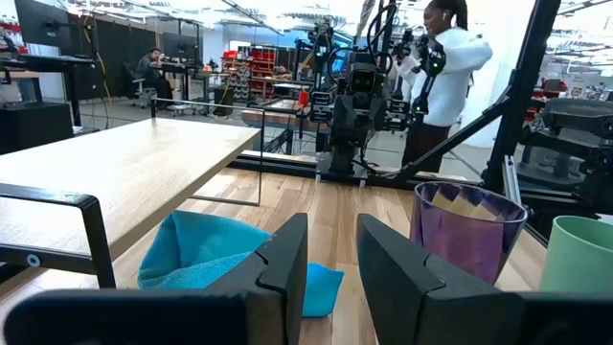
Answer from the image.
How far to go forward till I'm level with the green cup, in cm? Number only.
15.6

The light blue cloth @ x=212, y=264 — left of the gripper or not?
yes

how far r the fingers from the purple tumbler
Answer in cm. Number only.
17.3

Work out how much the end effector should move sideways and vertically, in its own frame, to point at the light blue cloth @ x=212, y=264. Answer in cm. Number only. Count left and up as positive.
(11.6, -15.1)

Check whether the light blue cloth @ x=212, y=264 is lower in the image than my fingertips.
yes

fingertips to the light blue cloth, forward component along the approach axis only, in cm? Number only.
18.8

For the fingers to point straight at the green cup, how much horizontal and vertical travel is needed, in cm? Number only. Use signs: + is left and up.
(-25.0, -11.7)

